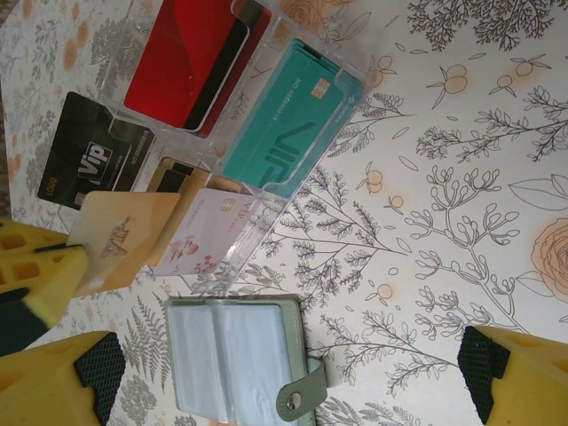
Tell me, which is closer to the gripper's fingertips: the black card seen at x=93, y=157 or the tan credit card seen at x=119, y=225? Return JSON.

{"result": "tan credit card"}

Quick one: in the image, is the card holder seen at x=237, y=354 down or up from the black card seen at x=93, y=157? Return JSON.

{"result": "down"}

To come in line with the gripper, should the card holder seen at x=237, y=354 be moved right or left in this photo? Return JSON.

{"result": "right"}

